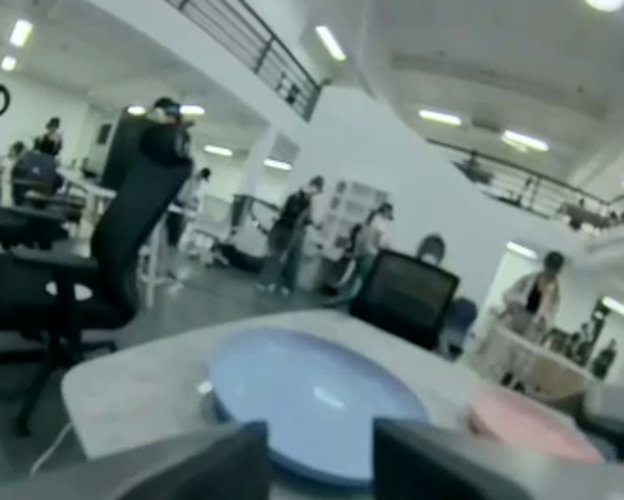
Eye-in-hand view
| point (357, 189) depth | 4.28 m. |
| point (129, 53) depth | 2.85 m. |
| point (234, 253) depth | 3.63 m. |
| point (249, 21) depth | 3.37 m. |
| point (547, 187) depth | 4.60 m. |
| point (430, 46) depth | 5.28 m. |
